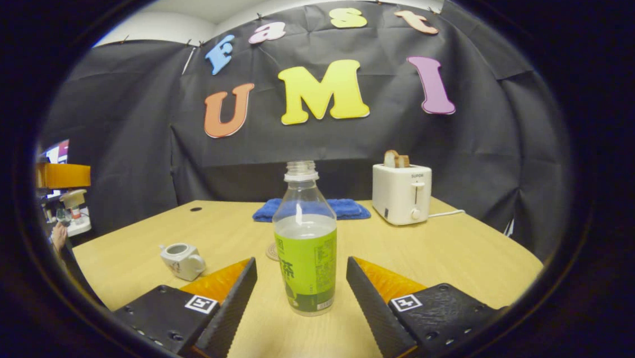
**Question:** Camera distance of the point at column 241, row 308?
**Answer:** 79 mm

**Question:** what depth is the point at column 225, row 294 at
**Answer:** 75 mm

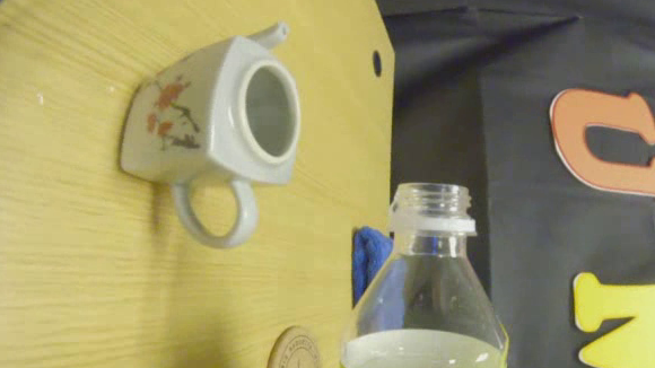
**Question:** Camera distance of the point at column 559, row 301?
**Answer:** 517 mm

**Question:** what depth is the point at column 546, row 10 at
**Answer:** 863 mm

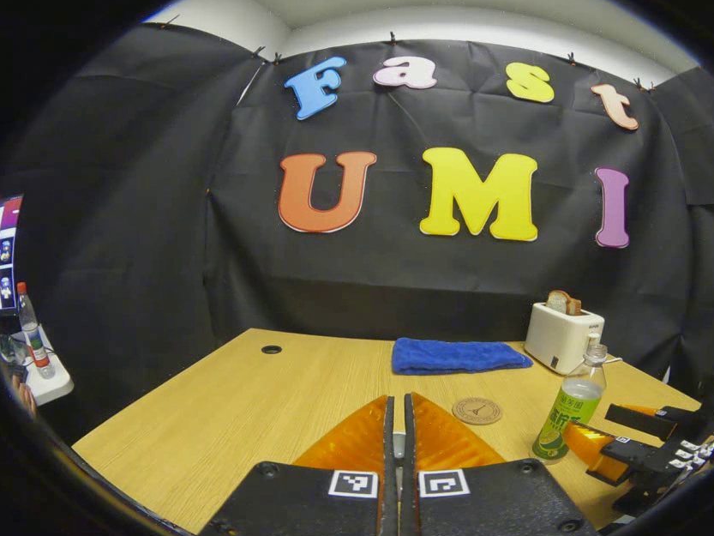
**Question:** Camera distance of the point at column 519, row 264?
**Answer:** 642 mm

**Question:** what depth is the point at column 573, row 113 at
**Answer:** 570 mm

